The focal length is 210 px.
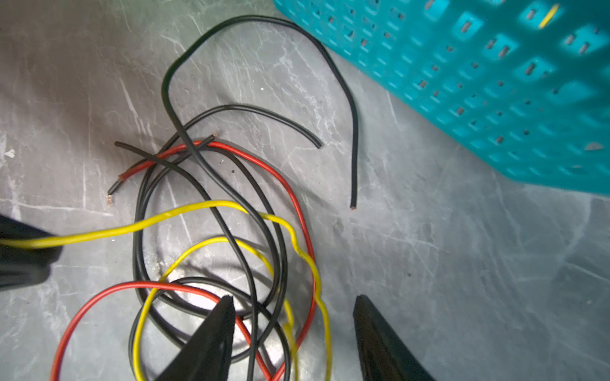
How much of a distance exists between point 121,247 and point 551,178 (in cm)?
23.4

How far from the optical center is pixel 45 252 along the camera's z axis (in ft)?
0.460

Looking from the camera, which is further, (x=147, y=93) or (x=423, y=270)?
(x=147, y=93)

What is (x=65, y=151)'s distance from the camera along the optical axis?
0.149m

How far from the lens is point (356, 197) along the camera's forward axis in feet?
0.429

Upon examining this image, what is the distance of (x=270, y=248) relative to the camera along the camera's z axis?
0.410 feet

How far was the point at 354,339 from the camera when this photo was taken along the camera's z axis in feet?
0.397

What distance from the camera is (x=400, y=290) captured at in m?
0.123

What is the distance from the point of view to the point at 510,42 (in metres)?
0.060

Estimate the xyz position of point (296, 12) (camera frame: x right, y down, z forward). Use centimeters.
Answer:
(-0.1, -9.9, 13.1)

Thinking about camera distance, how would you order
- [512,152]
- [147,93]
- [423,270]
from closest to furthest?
[512,152] → [423,270] → [147,93]

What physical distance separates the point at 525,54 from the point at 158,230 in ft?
0.600

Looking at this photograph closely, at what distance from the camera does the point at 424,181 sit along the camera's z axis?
130 mm

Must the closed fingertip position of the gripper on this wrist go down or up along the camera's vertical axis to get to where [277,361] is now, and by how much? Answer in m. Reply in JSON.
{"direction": "down", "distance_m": 0.043}

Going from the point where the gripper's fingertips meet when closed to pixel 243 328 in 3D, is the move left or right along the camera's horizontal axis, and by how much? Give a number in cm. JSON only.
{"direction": "left", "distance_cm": 3.1}

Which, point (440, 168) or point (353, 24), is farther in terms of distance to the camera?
point (440, 168)

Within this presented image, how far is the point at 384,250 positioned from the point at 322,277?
4.0cm

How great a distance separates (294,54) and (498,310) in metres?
0.189

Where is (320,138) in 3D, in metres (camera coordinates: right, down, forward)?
(0.014, -0.029, 0.138)

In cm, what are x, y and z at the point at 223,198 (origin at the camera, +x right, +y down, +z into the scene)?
(-4.8, 0.7, 13.7)

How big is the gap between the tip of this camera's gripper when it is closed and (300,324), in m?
0.037

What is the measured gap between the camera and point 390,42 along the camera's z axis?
95mm

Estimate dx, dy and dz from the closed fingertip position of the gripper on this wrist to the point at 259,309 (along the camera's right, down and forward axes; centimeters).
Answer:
(-2.3, 1.5, 2.8)

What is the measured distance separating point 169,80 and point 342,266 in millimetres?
165

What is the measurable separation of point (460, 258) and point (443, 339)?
0.140 feet

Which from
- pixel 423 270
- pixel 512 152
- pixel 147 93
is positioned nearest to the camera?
pixel 512 152

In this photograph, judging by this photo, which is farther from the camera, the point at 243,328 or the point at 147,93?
the point at 147,93
